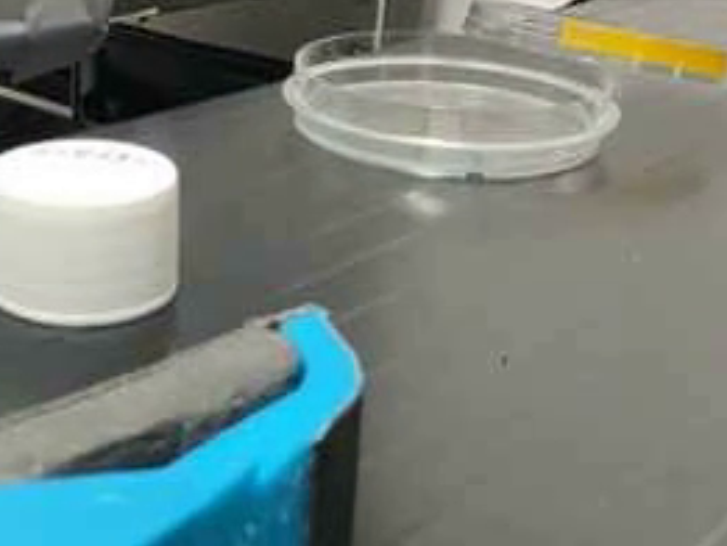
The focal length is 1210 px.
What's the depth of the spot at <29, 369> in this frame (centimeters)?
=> roughly 21.3 centimetres
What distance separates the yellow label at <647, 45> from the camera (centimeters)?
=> roughly 43.1 centimetres
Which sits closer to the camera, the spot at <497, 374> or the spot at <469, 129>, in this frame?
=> the spot at <497, 374>
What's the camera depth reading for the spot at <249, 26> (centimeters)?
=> roughly 76.9 centimetres
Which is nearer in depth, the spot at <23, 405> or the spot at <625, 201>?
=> the spot at <23, 405>
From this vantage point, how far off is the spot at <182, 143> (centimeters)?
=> roughly 34.0 centimetres
